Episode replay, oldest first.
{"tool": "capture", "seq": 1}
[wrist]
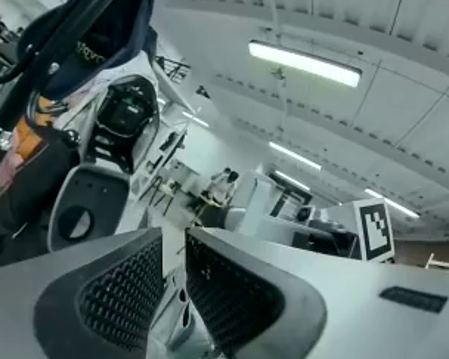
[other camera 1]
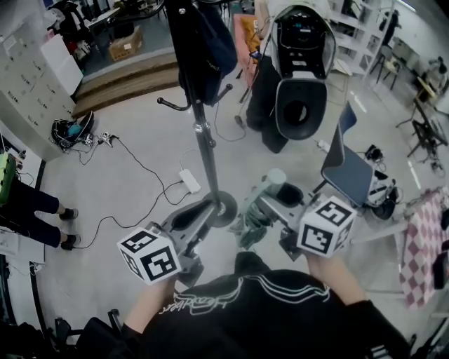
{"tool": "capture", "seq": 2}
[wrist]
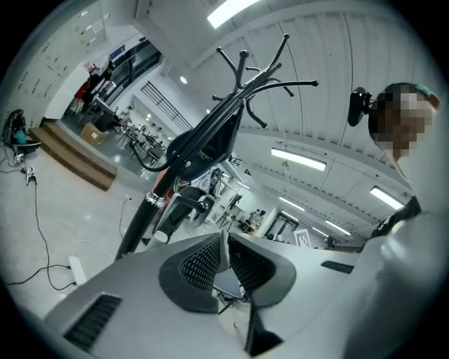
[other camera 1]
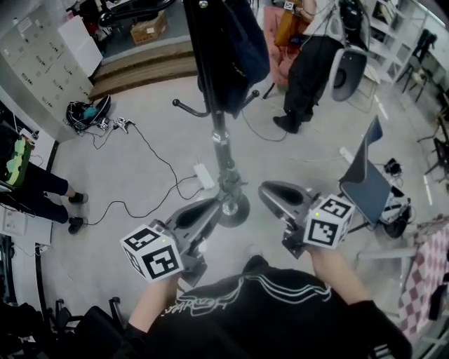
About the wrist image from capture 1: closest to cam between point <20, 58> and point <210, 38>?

Point <20, 58>.

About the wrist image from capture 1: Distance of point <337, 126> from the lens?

334.4 centimetres.

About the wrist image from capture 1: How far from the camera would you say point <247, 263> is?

8.5 centimetres.

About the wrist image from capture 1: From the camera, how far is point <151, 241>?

10.1 centimetres.

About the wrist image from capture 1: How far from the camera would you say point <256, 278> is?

7.7 centimetres.

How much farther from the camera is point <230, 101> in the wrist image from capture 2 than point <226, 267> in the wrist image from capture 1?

17.1 centimetres.

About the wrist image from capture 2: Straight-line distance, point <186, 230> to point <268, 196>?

343.7 centimetres.

